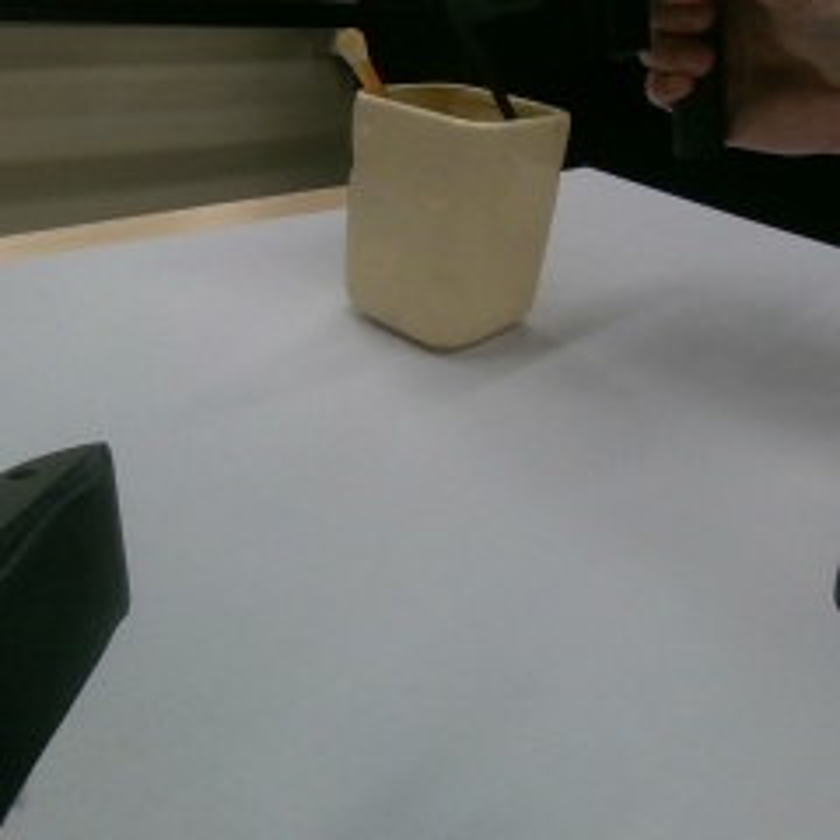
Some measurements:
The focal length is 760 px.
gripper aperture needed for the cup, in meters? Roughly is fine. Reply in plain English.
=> roughly 0.10 meters
